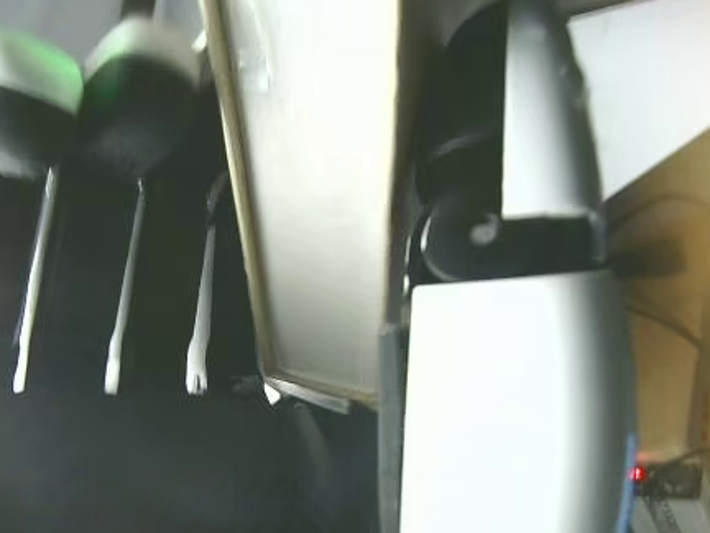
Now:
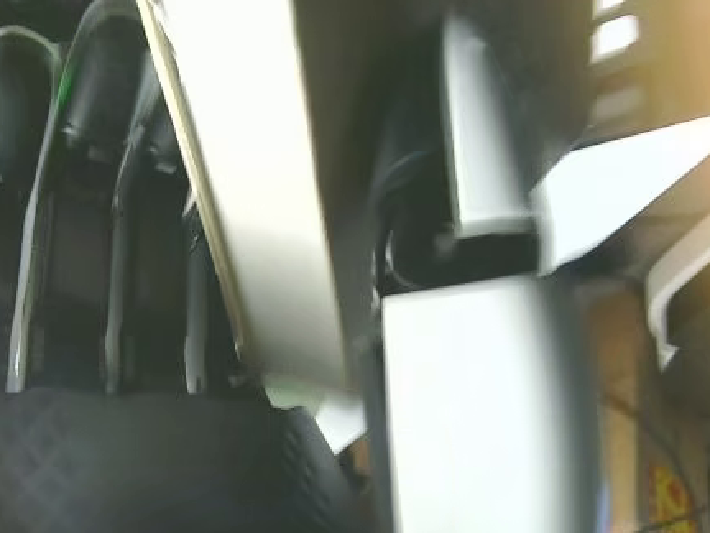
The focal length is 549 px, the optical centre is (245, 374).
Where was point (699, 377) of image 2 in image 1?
out of view
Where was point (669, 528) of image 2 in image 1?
out of view
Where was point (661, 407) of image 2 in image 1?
out of view
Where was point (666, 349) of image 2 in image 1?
out of view
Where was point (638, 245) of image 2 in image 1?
out of view
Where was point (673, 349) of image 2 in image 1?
out of view
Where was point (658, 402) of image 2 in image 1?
out of view
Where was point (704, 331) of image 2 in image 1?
out of view
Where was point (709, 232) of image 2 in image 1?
out of view
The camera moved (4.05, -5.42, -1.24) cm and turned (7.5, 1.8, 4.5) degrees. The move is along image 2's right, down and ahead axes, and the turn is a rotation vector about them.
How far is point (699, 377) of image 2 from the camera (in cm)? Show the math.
In image 1: out of view, so can't triangulate
Estimated depth ≈ 76.7 cm
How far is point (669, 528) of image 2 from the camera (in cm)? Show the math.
In image 1: out of view, so can't triangulate
Estimated depth ≈ 69.0 cm
